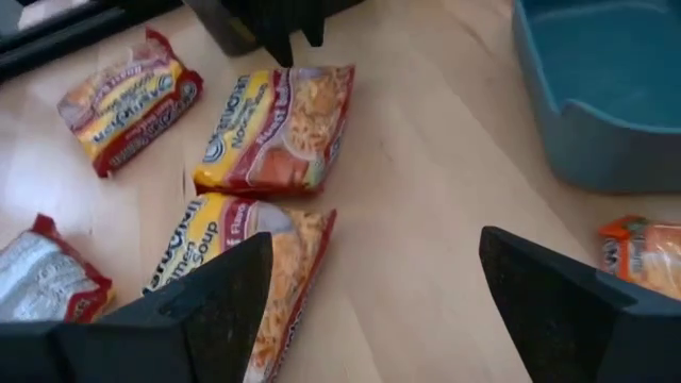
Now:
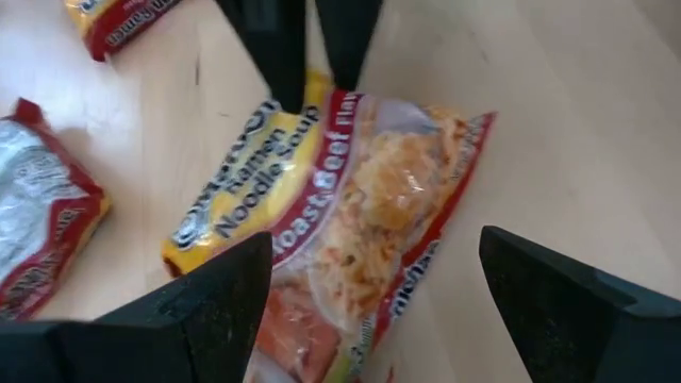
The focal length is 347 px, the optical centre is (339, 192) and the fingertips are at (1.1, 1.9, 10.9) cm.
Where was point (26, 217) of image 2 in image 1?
[47, 309]
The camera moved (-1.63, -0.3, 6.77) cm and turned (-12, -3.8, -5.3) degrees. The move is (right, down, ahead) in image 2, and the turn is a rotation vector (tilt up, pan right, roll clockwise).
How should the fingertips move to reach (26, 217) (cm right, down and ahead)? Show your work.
Same point in image 1: (47, 309)
Lens distortion: small
Corrected for the turn = (47, 309) rotated by (12, 3.8, 5.3) degrees = (89, 205)
Disparity in x = 89 - 26 = 63 px
Pixels from centre = 89 - 339 = -250 px
Depth = (focal length * move right - pixels from centre * move ahead) / disparity = (347 * (-1.63) - (-250) * 6.77) / 63 = (-565.61 - (-1692.5)) / 63 = 1126.89 / 63 = 17.9 cm
Right of the camera: about -16.4 cm
Down from the camera: about 1.3 cm
Offset = (right, down, depth) - fingertips = (-16.4, 1.3, 17.9) - (1.1, 1.9, 10.9) = (-17.5, -0.6, 7.0) cm
Would the fingertips close on that exact spot? no
